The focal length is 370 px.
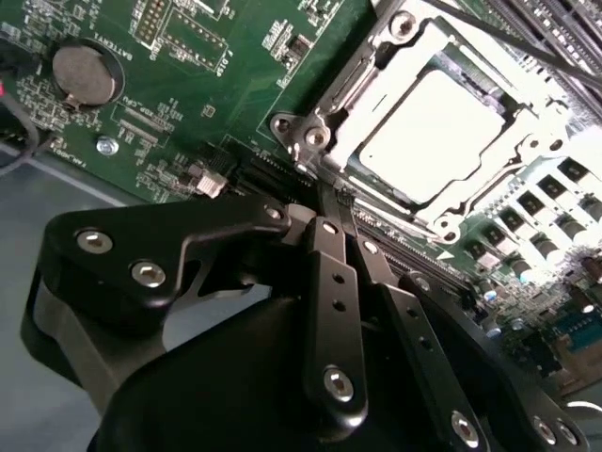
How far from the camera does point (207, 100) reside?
136 millimetres

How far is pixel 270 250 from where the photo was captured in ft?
0.356

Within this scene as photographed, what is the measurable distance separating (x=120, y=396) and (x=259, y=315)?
3.2 centimetres

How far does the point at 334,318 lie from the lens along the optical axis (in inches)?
3.09

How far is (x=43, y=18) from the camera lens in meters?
0.120

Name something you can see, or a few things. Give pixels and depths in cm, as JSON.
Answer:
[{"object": "chip", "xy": [427, 133], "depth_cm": 13.7}, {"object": "cover", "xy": [540, 140], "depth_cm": 14.2}]

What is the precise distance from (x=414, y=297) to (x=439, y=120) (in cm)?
6.9

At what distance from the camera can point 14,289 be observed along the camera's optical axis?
144 mm

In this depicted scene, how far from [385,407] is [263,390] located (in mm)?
24

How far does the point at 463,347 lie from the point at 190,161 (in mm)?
118

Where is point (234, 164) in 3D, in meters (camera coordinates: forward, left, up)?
(0.136, 0.024, 0.022)

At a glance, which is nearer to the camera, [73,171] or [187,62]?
[187,62]

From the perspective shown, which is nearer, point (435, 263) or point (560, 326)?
point (435, 263)

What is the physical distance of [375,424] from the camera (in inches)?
2.61

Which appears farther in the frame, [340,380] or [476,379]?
[476,379]

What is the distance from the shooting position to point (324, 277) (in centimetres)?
9.1

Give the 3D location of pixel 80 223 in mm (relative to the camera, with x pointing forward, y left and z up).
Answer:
(75, 44, 0)

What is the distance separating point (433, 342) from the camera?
8.5 cm
